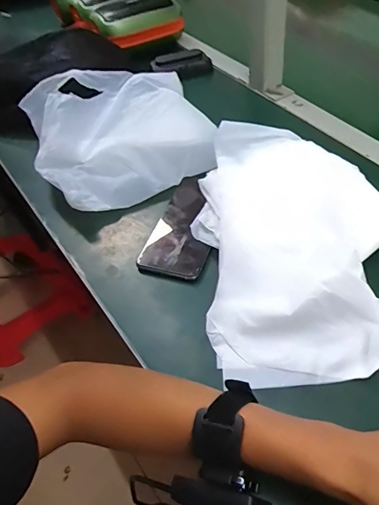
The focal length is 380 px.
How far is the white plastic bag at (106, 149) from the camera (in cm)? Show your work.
Opposite edges: (32, 127), (217, 127)
Physical size ≈ 25.4 cm
Size in pixels = 217 - 32 = 185 px
Depth = focal length * physical size / size in pixels = 380 * 25.4 / 185 = 52.2 cm
